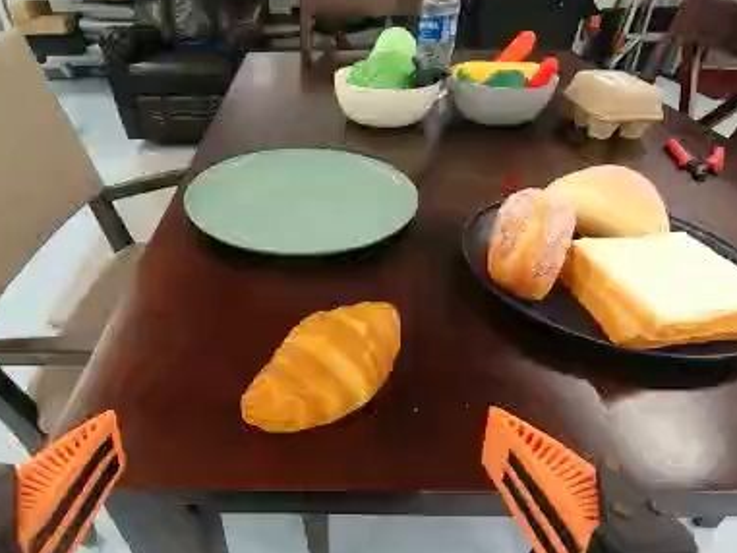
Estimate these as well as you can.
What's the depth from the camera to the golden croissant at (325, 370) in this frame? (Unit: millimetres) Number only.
280

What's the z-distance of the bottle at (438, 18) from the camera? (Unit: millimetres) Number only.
834

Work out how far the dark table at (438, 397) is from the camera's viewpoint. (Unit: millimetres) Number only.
318

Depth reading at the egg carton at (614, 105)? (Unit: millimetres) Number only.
740

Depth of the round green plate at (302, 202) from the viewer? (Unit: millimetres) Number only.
527

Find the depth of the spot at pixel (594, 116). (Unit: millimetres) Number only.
752

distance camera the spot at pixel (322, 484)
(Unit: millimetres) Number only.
254

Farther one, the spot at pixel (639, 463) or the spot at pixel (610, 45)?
spot at pixel (610, 45)

